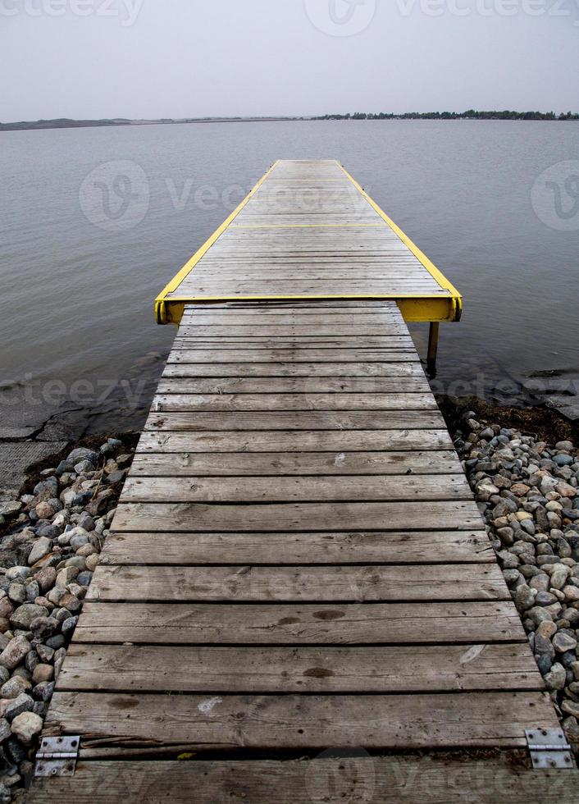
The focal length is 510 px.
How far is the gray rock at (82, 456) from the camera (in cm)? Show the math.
Opposite edges: (66, 460), (97, 453)
Actual size ≈ 29.8 cm
Apparent size = √((97 - 66)² + (460 - 453)²) = 32 px
Depth = focal length · actual size / apparent size = 510 · 29.8 / 32 = 474.9 cm
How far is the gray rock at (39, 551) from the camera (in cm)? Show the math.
Opposite edges: (27, 560), (51, 541)
Actual size ≈ 20.7 cm
Apparent size = √((51 - 27)² + (560 - 541)²) = 31 px
Depth = focal length · actual size / apparent size = 510 · 20.7 / 31 = 340.5 cm
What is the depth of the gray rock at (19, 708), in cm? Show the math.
Opposite edges: (0, 715), (32, 698)
Actual size ≈ 15.5 cm
Apparent size = √((32 - 0)² + (715 - 698)²) = 36 px
Depth = focal length · actual size / apparent size = 510 · 15.5 / 36 = 219.6 cm
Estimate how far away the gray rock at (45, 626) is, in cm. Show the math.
Opposite edges: (30, 628), (57, 628)
Actual size ≈ 14.3 cm
Apparent size = 57 - 30 = 27 px
Depth = focal length · actual size / apparent size = 510 · 14.3 / 27 = 270.1 cm
